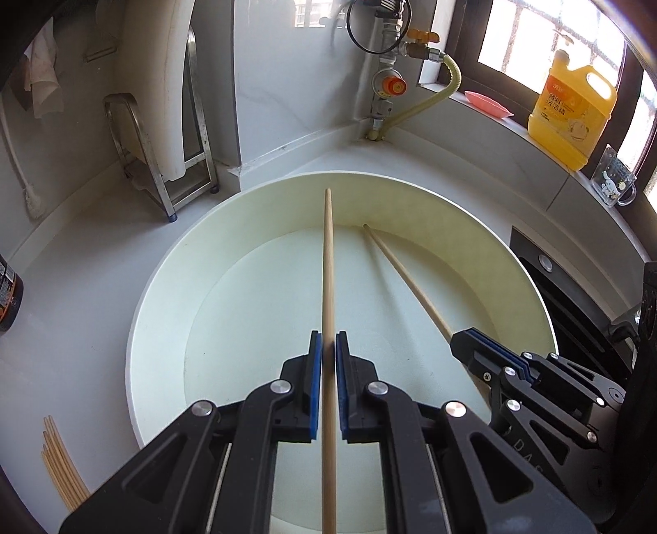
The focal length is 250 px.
Operator: Checking: how far is the point at column 445, row 226 from the point at column 435, row 109? Report lengths in cm. Tell me briefly.
Robot: It's about 29.6 centimetres.
Operator: How far away from the viewer does the point at column 269, row 367 sit? Report lengths in cm. Tell me briefly.
Robot: About 16.2 centimetres.
Operator: Find how much deeper the point at column 351, row 227 is than the point at column 192, row 227 in this image. Report lengths in cm. Tell me briefly.
Robot: Something like 9.1 centimetres.
